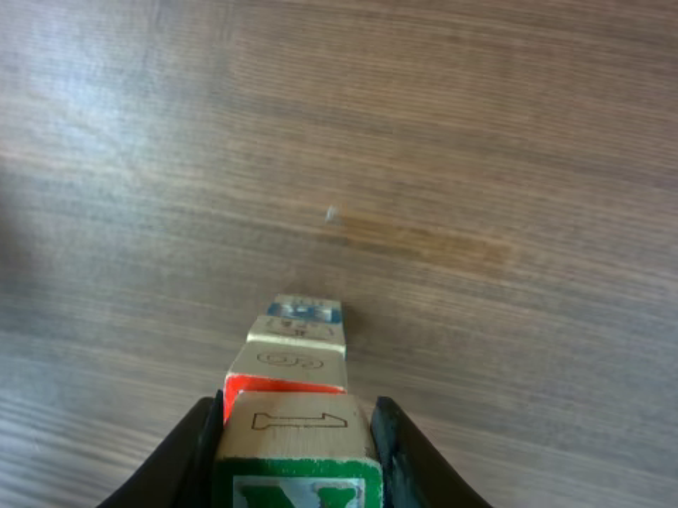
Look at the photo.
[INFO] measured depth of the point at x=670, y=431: 0.24 metres
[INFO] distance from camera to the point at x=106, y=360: 0.23 metres
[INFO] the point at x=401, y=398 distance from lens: 0.23 metres
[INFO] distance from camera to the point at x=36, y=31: 0.22 metres
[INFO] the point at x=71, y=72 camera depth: 0.22 metres
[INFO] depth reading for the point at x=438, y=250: 0.23 metres
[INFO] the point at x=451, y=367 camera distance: 0.23 metres
